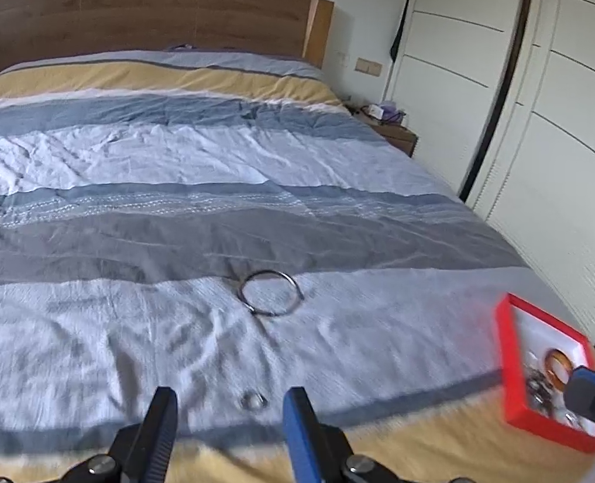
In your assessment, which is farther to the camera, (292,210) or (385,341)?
(292,210)

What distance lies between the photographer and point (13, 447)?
17.6 centimetres

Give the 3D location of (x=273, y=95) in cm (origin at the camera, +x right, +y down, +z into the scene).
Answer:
(-7.1, -56.9, 131.2)

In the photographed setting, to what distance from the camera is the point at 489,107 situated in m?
1.401

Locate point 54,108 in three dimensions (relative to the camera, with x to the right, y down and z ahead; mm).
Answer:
(-686, -435, 843)

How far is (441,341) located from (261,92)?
1164 millimetres

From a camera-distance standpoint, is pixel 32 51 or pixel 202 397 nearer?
pixel 202 397

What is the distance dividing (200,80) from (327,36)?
2.755ft

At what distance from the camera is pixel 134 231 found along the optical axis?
1.428ft

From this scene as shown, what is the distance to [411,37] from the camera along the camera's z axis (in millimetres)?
1793

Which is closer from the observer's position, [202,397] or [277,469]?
[277,469]

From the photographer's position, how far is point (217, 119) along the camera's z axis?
36.41 inches

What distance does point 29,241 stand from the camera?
37.1cm

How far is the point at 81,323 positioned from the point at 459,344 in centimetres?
43.7

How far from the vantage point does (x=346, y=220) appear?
590 mm

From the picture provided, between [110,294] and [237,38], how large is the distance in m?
1.605

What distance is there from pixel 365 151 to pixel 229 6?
1.104 meters

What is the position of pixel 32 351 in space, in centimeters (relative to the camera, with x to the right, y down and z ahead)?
(-23.8, 9.3, 24.9)

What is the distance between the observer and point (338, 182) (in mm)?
730

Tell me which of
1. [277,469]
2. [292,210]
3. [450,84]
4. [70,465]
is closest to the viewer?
[70,465]

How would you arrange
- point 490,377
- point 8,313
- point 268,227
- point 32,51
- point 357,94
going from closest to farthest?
1. point 8,313
2. point 490,377
3. point 268,227
4. point 32,51
5. point 357,94

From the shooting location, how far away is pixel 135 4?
1.271 metres

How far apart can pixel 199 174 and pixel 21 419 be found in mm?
504
